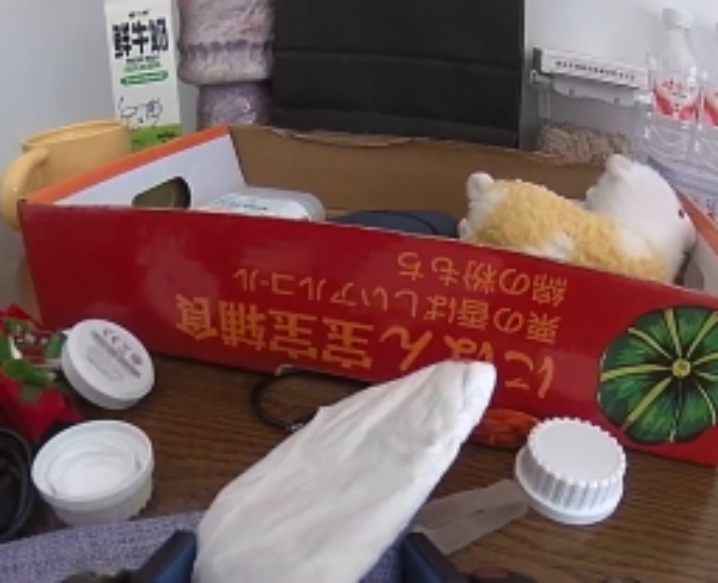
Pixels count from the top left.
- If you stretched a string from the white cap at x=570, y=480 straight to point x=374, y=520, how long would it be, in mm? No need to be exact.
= 99
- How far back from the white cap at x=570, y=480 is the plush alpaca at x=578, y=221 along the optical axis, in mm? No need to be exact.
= 70
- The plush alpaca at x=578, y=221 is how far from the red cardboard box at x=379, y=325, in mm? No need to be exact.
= 102
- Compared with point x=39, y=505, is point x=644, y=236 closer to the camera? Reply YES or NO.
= NO.
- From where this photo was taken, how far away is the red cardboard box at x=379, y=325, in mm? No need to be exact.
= 220
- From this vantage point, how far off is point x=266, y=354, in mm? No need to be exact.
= 240
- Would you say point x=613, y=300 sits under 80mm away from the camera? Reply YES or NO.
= NO.
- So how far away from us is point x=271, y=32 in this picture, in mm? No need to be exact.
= 607
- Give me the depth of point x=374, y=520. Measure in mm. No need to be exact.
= 104
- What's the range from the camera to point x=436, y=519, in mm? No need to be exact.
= 174
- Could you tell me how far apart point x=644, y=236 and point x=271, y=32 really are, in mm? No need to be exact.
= 491
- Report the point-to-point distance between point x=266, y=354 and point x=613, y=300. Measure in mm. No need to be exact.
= 137
